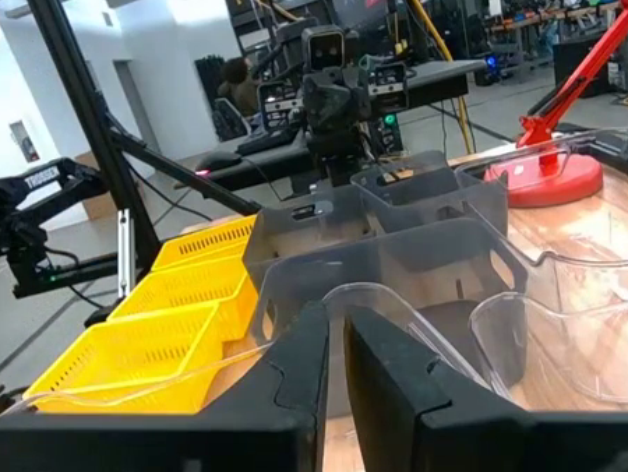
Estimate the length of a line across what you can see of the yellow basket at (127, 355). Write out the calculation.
Physical size ≈ 15.6 cm
Edges: (59, 358), (221, 358)
Apparent size = 221 - 59 = 162 px
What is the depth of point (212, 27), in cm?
523.4
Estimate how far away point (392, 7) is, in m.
0.950
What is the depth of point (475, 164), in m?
0.753
